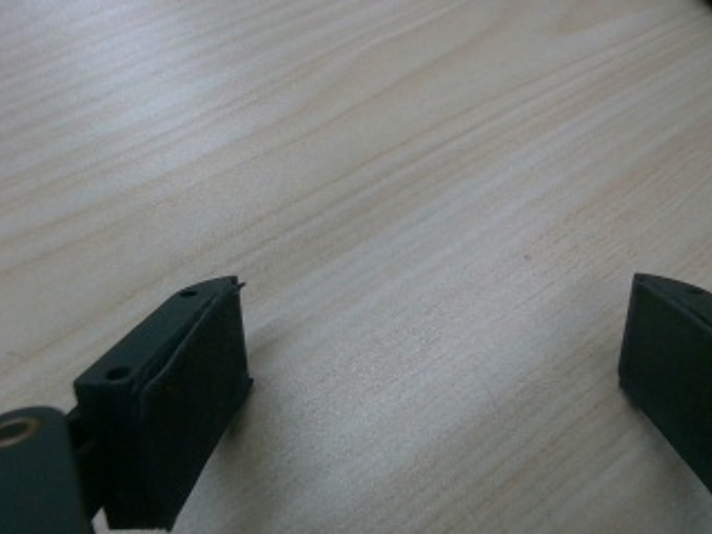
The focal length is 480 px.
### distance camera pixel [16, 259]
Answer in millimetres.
Roughly 126 millimetres

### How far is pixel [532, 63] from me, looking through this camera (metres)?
Roughly 0.15 metres

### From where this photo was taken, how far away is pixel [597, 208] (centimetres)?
Roughly 12 centimetres

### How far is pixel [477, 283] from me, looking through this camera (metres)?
Roughly 0.11 metres

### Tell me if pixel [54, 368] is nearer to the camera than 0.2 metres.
Yes

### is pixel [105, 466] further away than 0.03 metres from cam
Yes

